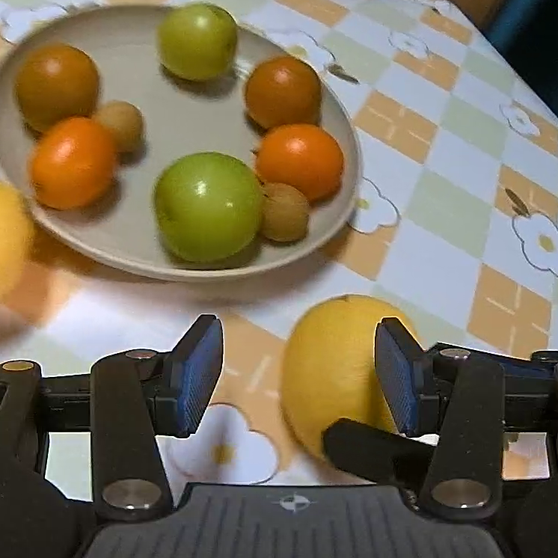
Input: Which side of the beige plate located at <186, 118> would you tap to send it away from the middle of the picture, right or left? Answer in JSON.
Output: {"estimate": "right"}
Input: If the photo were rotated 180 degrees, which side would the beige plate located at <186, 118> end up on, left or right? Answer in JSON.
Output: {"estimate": "right"}
